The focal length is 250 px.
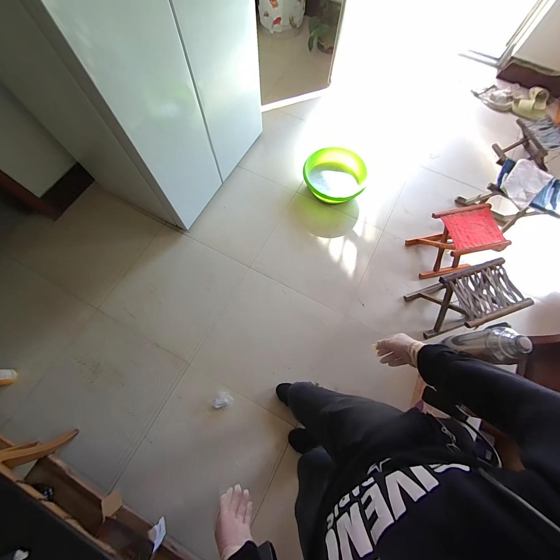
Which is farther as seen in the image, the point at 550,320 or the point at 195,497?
the point at 550,320

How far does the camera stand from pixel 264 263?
59.63 inches

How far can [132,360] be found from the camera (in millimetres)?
1337

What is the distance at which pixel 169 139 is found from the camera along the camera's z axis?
2.097m

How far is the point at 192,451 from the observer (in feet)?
3.806

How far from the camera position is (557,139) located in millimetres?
1768

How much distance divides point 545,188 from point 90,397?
257.5cm

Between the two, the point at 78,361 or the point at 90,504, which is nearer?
the point at 90,504

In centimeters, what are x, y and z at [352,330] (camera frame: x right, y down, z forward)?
(39.6, 27.9, 137.5)

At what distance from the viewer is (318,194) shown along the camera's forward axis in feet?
5.120

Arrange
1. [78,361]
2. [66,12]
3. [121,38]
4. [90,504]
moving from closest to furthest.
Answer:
[90,504] < [78,361] < [66,12] < [121,38]

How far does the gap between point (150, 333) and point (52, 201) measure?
41.66 inches

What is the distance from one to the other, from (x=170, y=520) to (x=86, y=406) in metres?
0.658

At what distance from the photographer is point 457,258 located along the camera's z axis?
1.494 m

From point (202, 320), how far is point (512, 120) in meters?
2.648

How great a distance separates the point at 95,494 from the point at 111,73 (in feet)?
8.205

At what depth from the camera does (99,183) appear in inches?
64.48

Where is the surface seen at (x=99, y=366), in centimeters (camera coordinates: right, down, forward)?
(-93.4, 45.0, 129.8)

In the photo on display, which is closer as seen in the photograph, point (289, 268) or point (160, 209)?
point (160, 209)

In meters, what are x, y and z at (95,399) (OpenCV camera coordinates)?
(-0.926, 0.600, 1.261)

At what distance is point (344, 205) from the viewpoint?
1662mm

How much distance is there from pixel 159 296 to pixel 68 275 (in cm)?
62.4

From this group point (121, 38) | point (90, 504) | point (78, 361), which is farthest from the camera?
point (121, 38)
